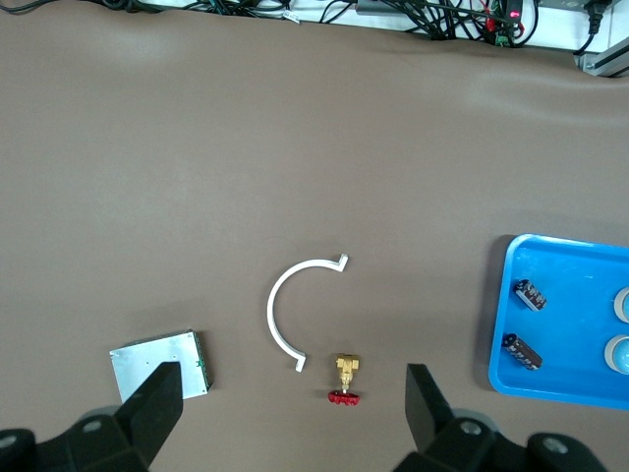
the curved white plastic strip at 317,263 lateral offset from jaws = Right 1cm
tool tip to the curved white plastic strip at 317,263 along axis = 44cm
